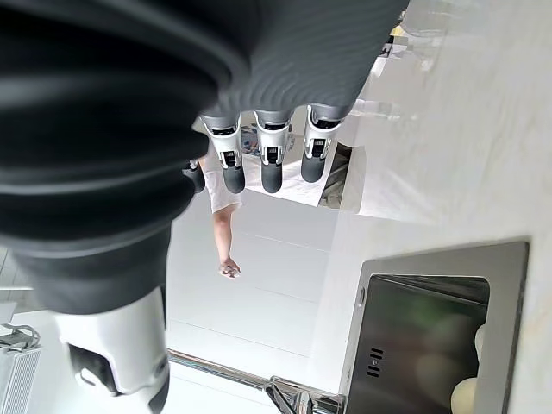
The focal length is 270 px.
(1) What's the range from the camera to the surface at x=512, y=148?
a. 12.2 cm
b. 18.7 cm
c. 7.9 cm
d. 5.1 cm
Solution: b
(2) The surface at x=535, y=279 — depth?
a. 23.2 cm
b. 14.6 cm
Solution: b
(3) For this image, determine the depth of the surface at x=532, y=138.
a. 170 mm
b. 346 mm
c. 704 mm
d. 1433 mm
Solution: a
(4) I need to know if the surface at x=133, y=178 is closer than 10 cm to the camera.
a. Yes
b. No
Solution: a
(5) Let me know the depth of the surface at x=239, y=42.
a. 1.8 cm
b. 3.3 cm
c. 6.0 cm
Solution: c
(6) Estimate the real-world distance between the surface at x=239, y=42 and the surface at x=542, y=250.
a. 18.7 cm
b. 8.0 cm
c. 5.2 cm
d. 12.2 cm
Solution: a
